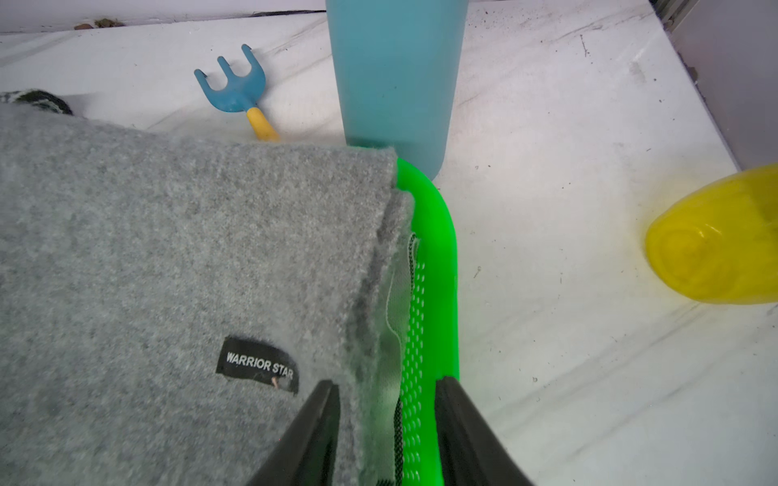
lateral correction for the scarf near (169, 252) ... left
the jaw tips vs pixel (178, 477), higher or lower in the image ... higher
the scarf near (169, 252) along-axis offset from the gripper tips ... 6.8 cm
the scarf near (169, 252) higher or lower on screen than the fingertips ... higher
